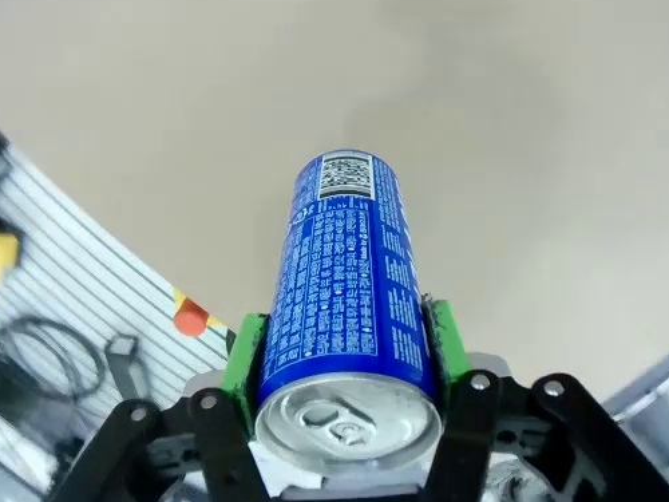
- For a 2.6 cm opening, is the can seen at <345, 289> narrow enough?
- No.
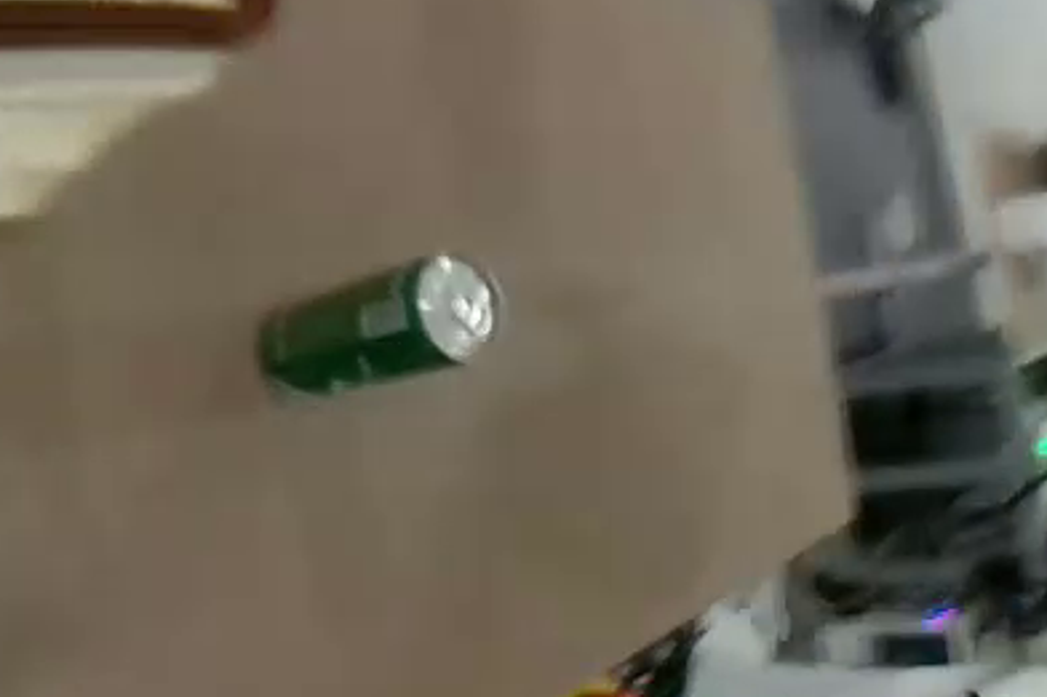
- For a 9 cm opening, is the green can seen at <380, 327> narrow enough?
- Yes.
